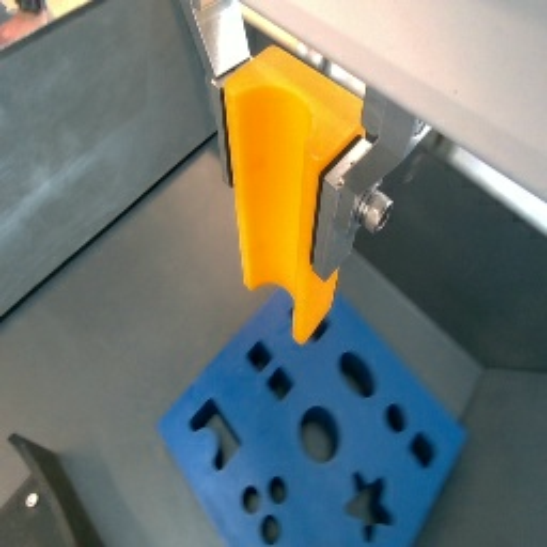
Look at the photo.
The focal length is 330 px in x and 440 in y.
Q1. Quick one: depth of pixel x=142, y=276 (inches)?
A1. About 19 in from the camera.

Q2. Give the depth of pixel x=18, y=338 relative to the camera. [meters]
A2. It's 0.43 m away.

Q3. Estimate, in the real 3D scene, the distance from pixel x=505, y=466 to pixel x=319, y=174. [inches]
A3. Approximately 14 in.

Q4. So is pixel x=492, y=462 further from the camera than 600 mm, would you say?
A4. no

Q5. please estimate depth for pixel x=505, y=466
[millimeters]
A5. 330 mm, roughly.

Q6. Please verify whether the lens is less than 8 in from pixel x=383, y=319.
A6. no

